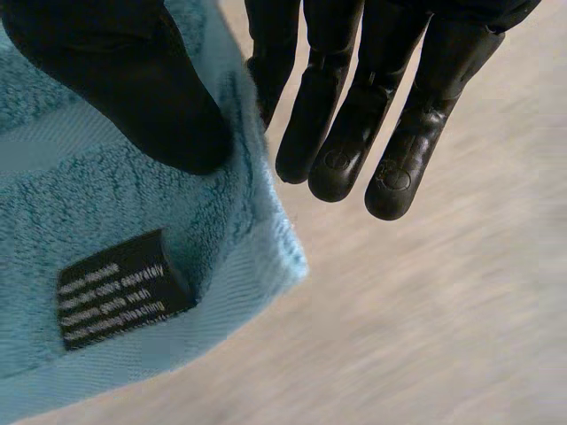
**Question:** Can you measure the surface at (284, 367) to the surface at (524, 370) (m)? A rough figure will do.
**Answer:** ~0.33 m

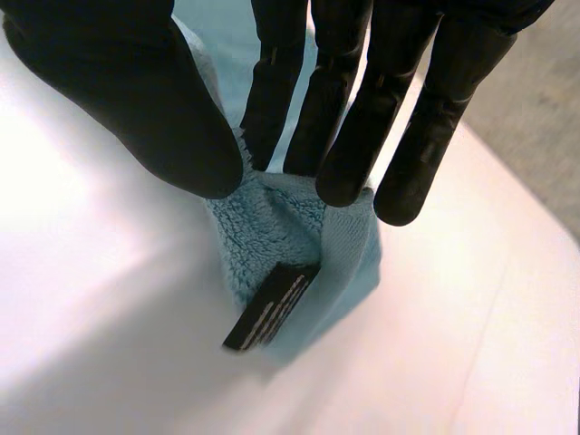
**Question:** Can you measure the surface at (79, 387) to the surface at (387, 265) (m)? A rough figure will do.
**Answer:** ~0.24 m

